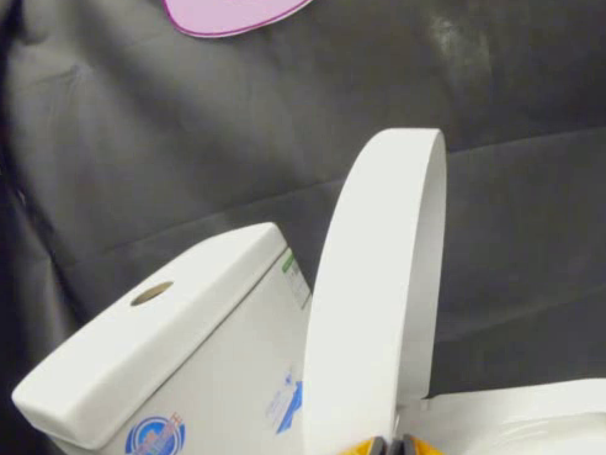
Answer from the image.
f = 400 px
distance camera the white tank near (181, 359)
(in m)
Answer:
0.295 metres
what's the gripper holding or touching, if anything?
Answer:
The yellow-orange tips are right by the bottom of the raised toilet lid, but it's not clear whether they're touching it.
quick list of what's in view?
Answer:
A white toilet with its tank and raised lid, a dark sheet behind it, part of a purple item at the top, and yellow-orange gripper tips at the bottom.
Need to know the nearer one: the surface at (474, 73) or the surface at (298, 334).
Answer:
The surface at (298, 334)
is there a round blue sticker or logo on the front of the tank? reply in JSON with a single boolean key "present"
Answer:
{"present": true}
